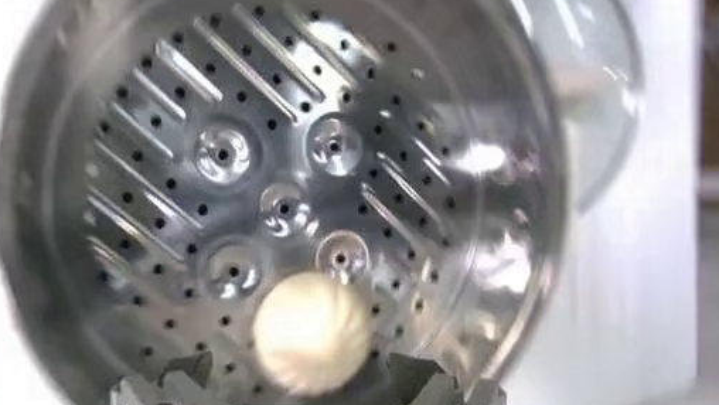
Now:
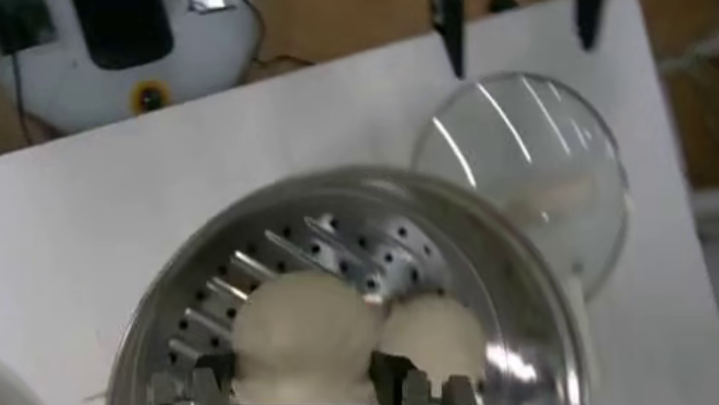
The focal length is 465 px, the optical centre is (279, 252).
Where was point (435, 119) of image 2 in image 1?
out of view
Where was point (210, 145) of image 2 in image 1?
out of view
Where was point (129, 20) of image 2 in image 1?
out of view
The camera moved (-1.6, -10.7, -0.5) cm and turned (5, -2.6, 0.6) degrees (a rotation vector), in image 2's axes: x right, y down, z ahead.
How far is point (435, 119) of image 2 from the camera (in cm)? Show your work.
In image 1: out of view, so can't triangulate
Estimated depth ~ 51.3 cm
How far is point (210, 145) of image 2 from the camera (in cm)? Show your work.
In image 1: out of view, so can't triangulate
Estimated depth ~ 46.4 cm
